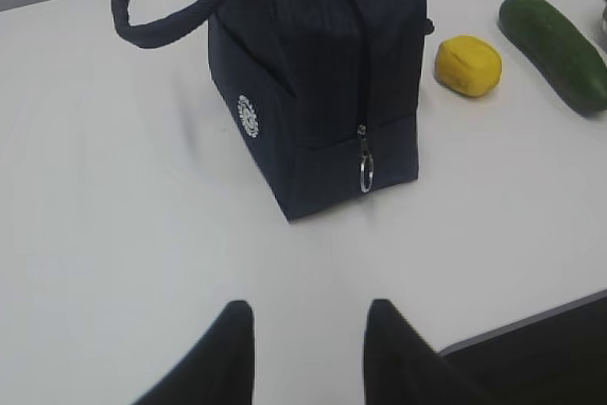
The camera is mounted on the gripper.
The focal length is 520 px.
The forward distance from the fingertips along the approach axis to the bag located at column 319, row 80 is 26 cm.
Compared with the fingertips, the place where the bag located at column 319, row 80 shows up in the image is higher.
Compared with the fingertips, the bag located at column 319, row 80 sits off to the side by 1 cm to the right.
